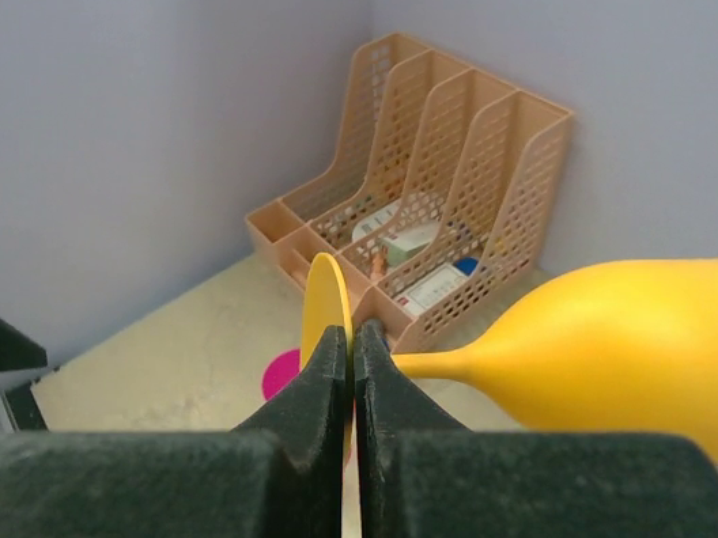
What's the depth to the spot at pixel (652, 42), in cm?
~54.3 centimetres

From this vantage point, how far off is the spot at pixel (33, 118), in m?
~0.615 metres

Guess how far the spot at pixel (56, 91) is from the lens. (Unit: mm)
~615 millimetres

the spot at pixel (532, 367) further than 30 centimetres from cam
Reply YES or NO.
NO

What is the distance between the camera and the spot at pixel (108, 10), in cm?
~60.4 centimetres

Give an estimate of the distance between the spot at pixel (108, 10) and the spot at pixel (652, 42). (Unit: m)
~0.590 metres

